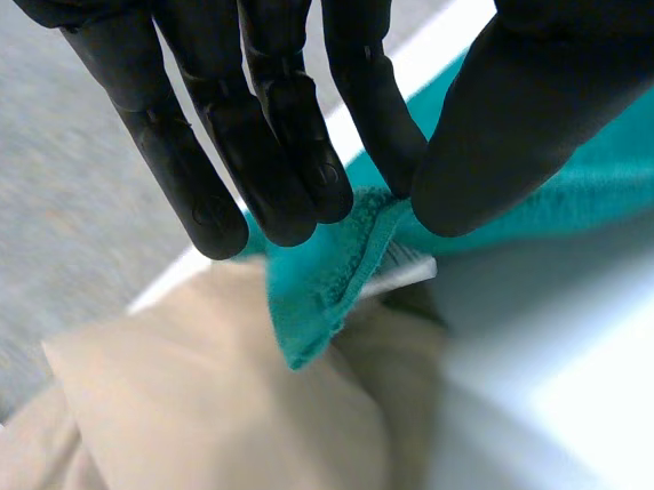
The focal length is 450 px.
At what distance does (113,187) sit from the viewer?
643 millimetres

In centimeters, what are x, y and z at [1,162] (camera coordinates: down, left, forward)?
(-10.4, 41.3, 57.8)

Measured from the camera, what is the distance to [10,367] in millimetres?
628

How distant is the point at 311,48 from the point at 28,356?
62.8cm

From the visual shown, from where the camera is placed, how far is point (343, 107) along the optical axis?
2.466 ft

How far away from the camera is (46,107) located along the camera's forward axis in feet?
1.93

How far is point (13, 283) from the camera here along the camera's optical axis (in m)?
0.61

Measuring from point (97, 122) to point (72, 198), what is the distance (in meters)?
0.11

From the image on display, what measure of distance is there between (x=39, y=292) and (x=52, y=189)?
14.6cm

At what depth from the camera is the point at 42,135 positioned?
0.59 m

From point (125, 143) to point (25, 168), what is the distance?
0.412 ft

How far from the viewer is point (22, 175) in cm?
59.1

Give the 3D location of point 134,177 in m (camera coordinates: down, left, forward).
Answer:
(-0.097, 0.277, 0.652)

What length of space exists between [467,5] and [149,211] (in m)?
0.62

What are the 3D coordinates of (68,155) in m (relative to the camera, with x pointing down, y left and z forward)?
(-0.120, 0.347, 0.609)

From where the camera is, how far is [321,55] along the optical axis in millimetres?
743

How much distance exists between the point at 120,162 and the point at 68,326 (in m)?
0.25

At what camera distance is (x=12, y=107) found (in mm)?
572
